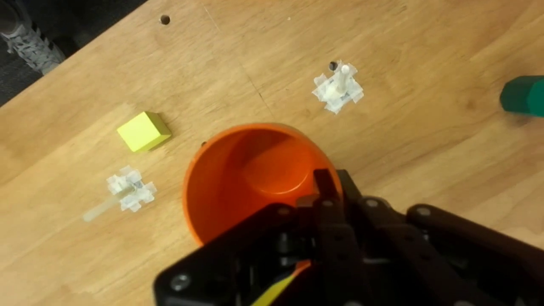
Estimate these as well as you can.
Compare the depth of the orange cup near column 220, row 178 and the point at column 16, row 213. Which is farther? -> point at column 16, row 213
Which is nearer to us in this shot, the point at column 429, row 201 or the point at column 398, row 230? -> point at column 398, row 230
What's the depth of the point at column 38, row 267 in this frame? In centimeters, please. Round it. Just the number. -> 37
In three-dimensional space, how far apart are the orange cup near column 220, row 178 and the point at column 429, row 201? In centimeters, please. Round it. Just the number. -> 26
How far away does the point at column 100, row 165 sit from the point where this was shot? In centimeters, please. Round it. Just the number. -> 35
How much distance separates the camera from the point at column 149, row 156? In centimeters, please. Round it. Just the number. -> 34
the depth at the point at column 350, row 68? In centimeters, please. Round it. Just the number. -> 32
